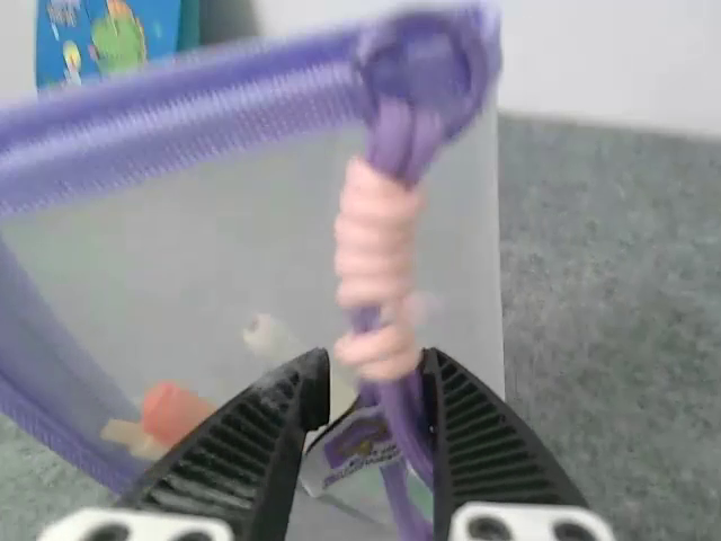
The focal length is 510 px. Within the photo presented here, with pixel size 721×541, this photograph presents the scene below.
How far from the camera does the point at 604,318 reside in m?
0.289

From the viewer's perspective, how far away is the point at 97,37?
47.7 centimetres

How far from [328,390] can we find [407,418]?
0.019 meters

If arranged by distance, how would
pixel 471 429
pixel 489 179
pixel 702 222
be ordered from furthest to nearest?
1. pixel 489 179
2. pixel 702 222
3. pixel 471 429

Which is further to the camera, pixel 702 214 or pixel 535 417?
pixel 702 214

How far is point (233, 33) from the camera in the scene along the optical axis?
0.524m

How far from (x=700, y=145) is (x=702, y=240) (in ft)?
0.344

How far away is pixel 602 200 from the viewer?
355mm

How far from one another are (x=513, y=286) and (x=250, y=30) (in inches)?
15.11

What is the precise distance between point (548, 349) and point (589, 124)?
0.753 ft

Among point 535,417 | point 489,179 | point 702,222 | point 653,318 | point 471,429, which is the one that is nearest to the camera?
point 471,429

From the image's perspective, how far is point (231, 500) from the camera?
80 millimetres

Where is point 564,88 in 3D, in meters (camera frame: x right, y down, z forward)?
(0.156, -0.148, 0.413)

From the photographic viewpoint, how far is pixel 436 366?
118 mm

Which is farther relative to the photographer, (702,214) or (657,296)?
(702,214)

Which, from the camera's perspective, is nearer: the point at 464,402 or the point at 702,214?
the point at 464,402

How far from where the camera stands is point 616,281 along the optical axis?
30.5 cm

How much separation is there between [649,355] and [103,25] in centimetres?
52.1

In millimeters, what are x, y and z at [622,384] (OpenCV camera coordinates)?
(128, 58, 260)

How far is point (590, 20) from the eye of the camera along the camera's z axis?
37.2cm

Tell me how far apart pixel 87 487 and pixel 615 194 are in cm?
37.1

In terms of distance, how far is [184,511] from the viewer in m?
0.076

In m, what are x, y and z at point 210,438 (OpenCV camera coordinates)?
(-0.029, 0.030, 0.091)
